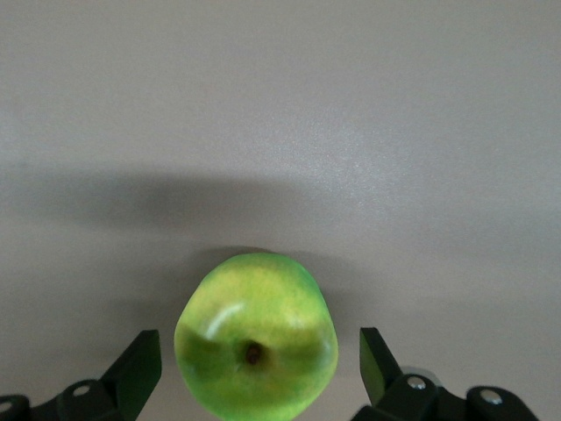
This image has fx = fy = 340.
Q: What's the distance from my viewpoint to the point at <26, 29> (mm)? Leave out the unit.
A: 192
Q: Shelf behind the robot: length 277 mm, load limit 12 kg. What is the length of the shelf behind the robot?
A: The shelf behind the robot is 277 mm long.
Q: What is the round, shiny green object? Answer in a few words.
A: A green apple
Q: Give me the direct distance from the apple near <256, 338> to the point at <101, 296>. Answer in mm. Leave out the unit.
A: 113
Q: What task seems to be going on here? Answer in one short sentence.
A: The gripper seems to be lining up to pick up an apple.
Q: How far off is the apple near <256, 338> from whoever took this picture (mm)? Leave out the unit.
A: 152
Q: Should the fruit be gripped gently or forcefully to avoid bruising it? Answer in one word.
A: Gently
